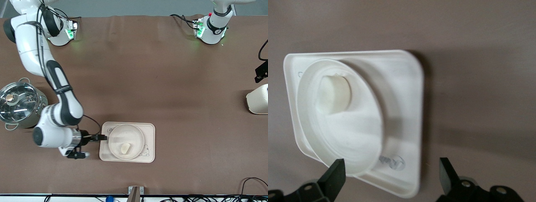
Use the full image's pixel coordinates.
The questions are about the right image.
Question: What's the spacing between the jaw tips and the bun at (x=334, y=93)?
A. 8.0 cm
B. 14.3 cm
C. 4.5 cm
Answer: B

